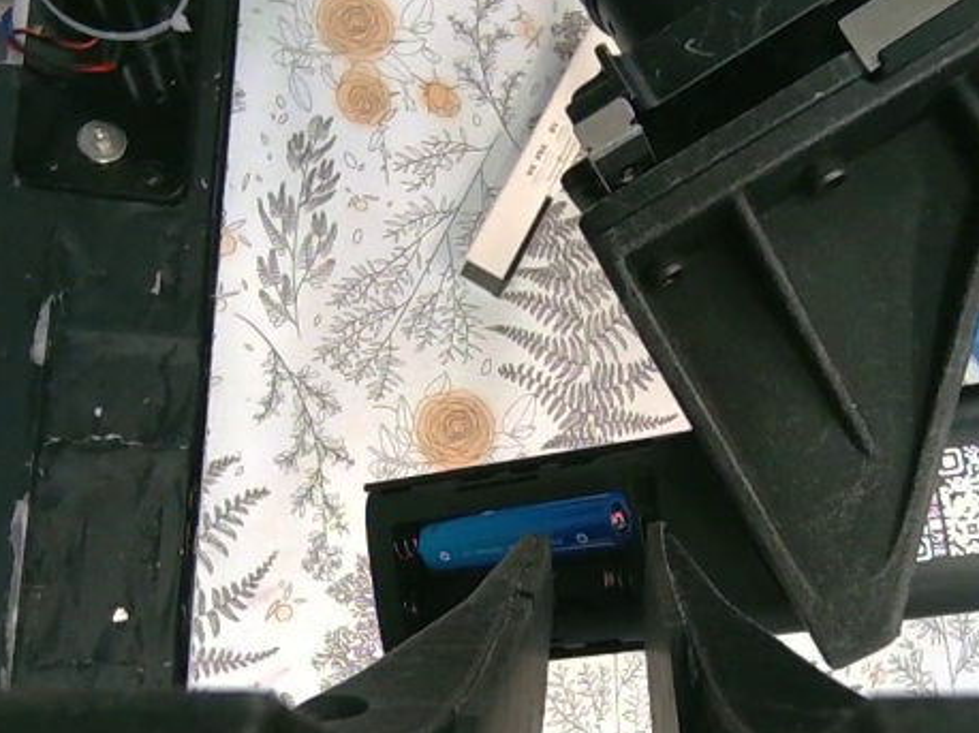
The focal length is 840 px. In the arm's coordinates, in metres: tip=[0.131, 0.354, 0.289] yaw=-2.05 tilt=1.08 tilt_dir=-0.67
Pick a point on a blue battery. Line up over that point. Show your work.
Blue battery: at (593, 522)
Going straight down, the gripper lands at: (587, 550)
Gap right in the picture: about 0.001 m
Gap up in the picture: about 0.005 m
Picture right, in the arm's axes = (cos(yaw), sin(yaw)) = (cos(-2.05), sin(-2.05)) = (-0.461, -0.887)
Picture up, in the arm's axes = (-sin(yaw), cos(yaw)) = (0.887, -0.461)
Move = gap right * picture right + gap up * picture up = 0.001 * (-0.461, -0.887) + 0.005 * (0.887, -0.461) = (0.004, -0.003) m
Goal = tip + move = (0.131, 0.354) + (0.004, -0.003) = (0.135, 0.351) m
Distance to move = sqrt(0.004^2 + (-0.003)^2) = 0.005 m
Lined up before the move (within 0.02 m)? 0.005 < 0.02, so yes
